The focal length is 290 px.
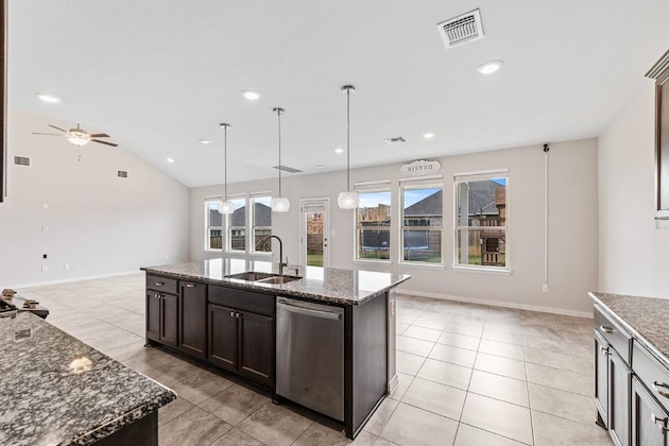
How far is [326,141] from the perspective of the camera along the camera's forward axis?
470 centimetres

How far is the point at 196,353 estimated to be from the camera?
9.25 ft

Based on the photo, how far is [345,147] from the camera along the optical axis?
4.98m

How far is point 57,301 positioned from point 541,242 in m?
8.29

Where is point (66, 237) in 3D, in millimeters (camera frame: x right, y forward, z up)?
(-6247, 6864, -334)

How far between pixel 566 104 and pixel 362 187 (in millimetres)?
3742

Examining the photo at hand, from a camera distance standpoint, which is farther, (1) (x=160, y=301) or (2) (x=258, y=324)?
(1) (x=160, y=301)

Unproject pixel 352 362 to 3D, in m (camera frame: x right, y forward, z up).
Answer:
(0.12, 1.93, -0.92)

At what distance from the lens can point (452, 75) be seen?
2649mm

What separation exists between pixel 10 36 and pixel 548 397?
5321 millimetres

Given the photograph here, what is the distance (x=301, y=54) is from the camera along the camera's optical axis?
2.42 metres

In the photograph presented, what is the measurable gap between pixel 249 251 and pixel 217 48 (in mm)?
6702

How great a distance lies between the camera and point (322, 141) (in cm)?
470

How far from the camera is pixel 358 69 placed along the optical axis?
8.53 ft

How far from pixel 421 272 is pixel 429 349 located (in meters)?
2.48

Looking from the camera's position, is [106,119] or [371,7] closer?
[371,7]

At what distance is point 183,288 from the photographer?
115 inches

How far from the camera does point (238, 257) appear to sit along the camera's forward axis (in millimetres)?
8714

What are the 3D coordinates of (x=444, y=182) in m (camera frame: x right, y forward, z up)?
(2.02, 5.38, 0.75)

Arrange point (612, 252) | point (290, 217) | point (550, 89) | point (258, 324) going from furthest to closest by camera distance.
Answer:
1. point (290, 217)
2. point (612, 252)
3. point (550, 89)
4. point (258, 324)

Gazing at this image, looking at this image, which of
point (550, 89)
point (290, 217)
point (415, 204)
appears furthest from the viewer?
point (290, 217)

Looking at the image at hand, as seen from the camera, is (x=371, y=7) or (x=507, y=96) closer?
(x=371, y=7)

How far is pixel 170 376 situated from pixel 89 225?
6.56 m
